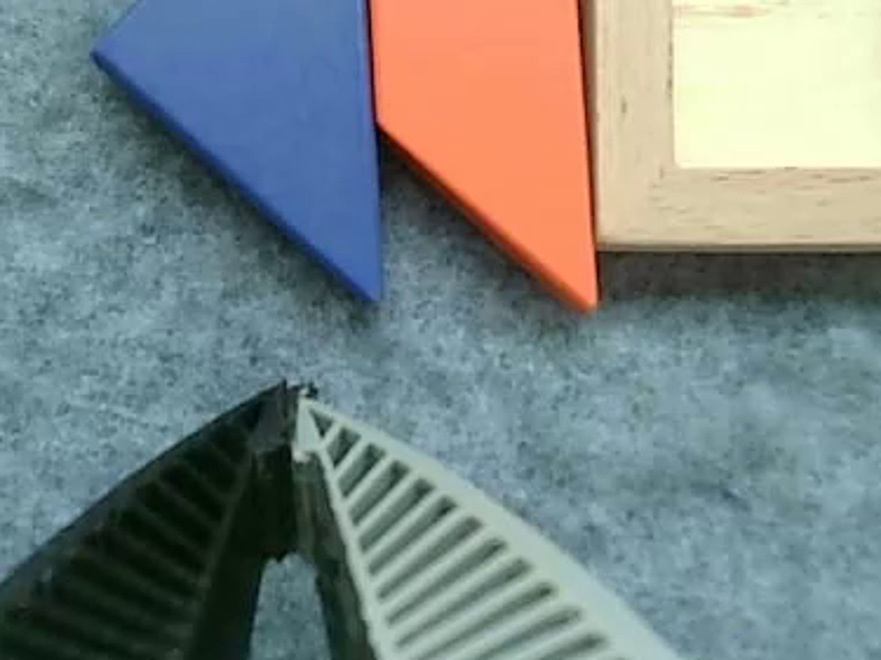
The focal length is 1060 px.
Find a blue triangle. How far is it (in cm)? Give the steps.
Pixel: (245, 45)
Endpoints: (95, 56), (367, 40)
Size in pixels = √((367 − 95)² + (56 − 40)²) = 272 px
True size ≈ 3.3 cm
Depth = focal length × true size / size in pixels = 1060 × 3.3 / 272 = 12.9 cm
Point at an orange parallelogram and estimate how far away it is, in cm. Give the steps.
Pixel: (480, 97)
Endpoints: (371, 37), (577, 22)
Size in pixels = √((577 − 371)² + (37 − 22)²) = 207 px
True size ≈ 2.5 cm
Depth = focal length × true size / size in pixels = 1060 × 2.5 / 207 = 12.8 cm
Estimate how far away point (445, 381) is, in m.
0.132
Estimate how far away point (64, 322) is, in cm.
13.5
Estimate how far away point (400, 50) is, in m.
0.127
